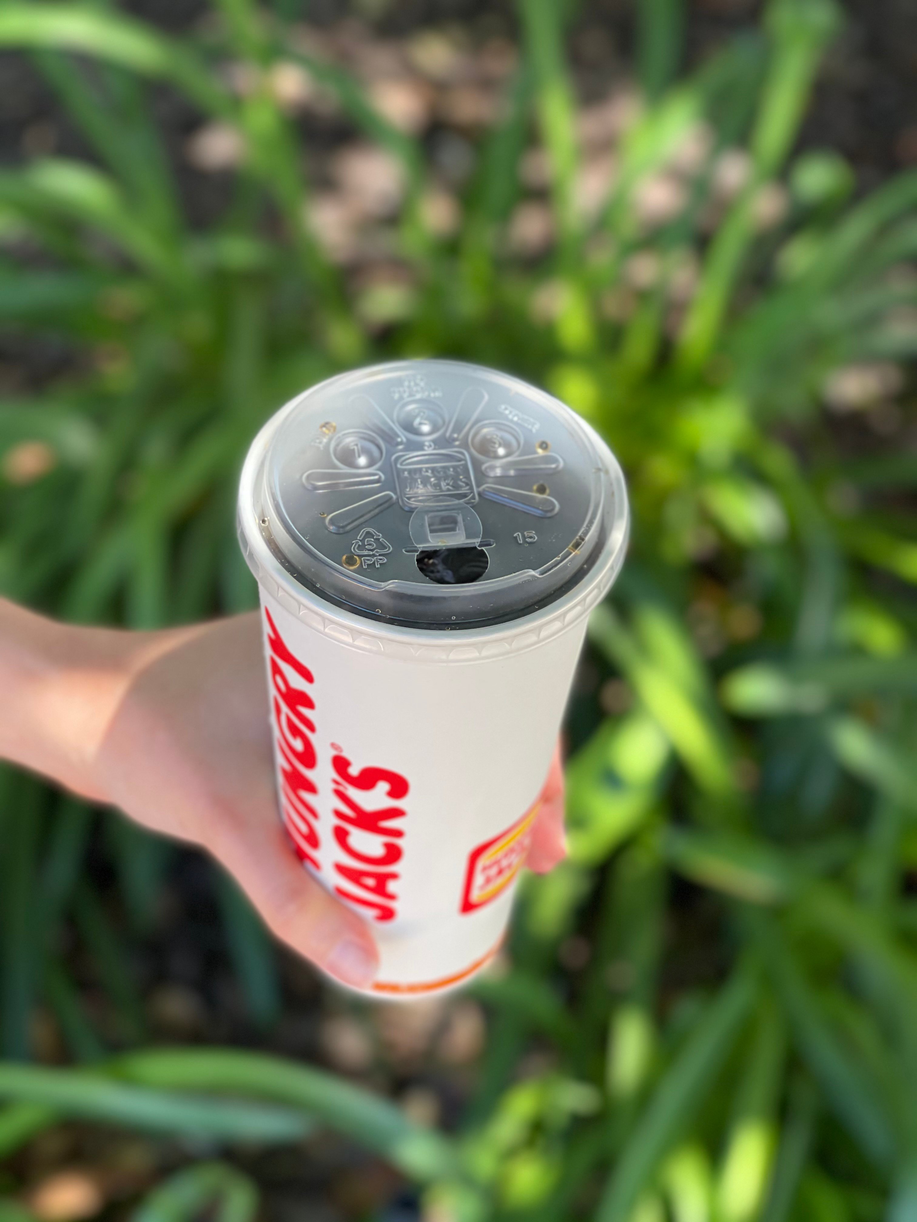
What's the distance between the white paper cup at (424, 649) and the strawless sipping lid at (439, 496) in millimeters? Just the number.
Answer:
43
Give the depth of the strawless sipping lid relative to the camera. Report lengths in millimeters. Just the number.
Answer:
427
How far from the spot at (357, 506) is the spot at (377, 386) in millimeters? Just the number.
Answer:
44
Checking: how far is the white paper cup from my camera right now in millimeters? Just the number.
Answer:
408
So how far away from us is the spot at (377, 386) in this picture in millimeters? Just the number.
Answer:
454
